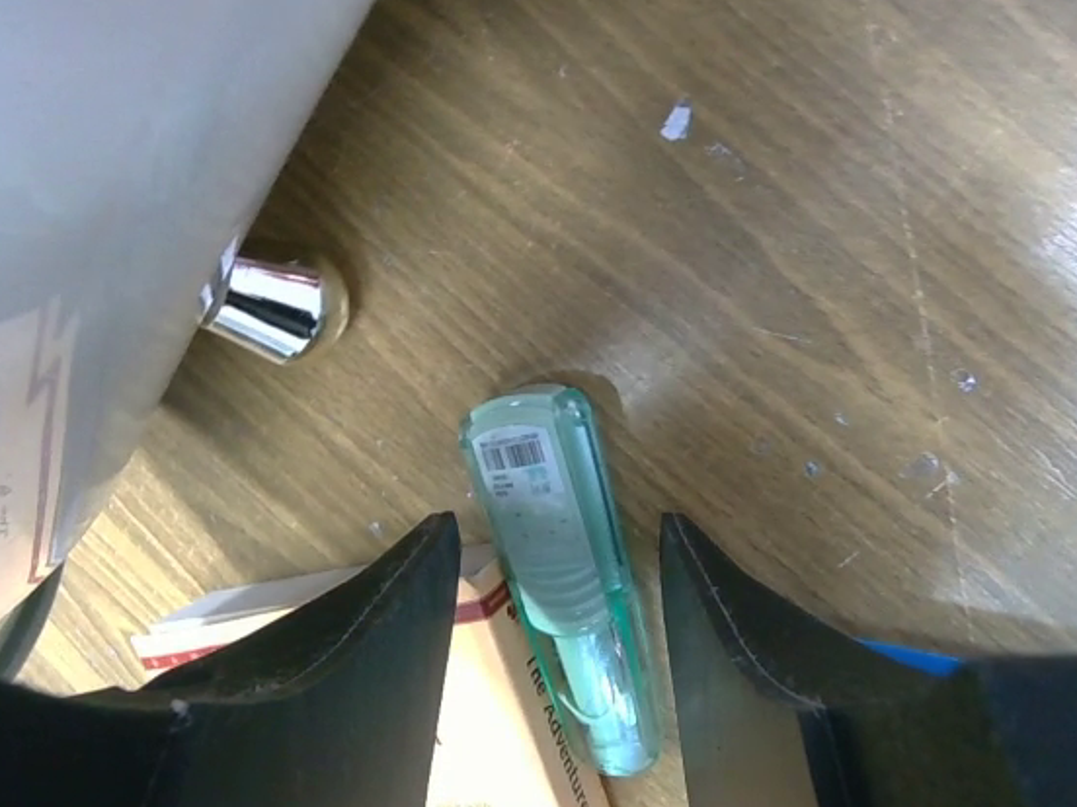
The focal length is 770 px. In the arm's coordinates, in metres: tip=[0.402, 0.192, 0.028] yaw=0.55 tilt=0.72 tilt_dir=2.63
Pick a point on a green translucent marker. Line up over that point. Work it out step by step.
Green translucent marker: at (529, 441)
Spot straight below the gripper: (557, 532)
Error right in the picture ≈ -0.003 m
Error up in the picture ≈ 0.020 m
Picture right, in the arm's axes = (cos(yaw), sin(yaw)) = (cos(0.55), sin(0.55)) = (0.853, 0.523)
Picture up, in the arm's axes = (-sin(yaw), cos(yaw)) = (-0.523, 0.853)
Move = error right × picture right + error up × picture up = -0.003 × (0.853, 0.523) + 0.020 × (-0.523, 0.853) = (-0.013, 0.015) m
Goal = tip + move = (0.402, 0.192) + (-0.013, 0.015) = (0.389, 0.207) m
Distance to move = √((-0.013)² + 0.015²) = 0.01985 m
Already lined up (within 0.02 m)? 0.01985 < 0.02, so yes
